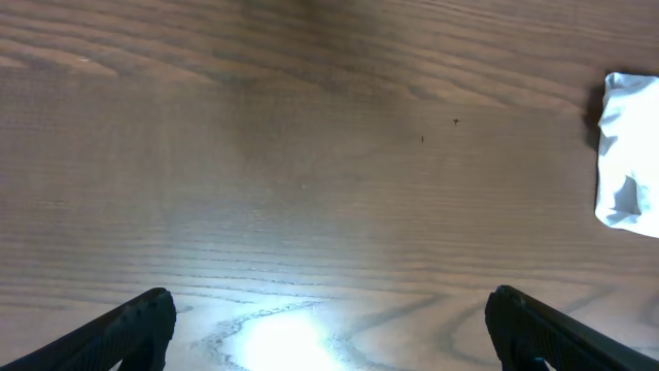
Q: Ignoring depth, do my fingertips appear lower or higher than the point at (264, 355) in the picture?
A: Higher.
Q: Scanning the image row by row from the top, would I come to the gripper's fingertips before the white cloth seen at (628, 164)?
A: No.
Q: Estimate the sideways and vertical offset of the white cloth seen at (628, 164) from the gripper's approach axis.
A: 31.0 centimetres to the right, 5.9 centimetres down.
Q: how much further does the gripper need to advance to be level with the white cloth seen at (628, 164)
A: 25.1 centimetres.
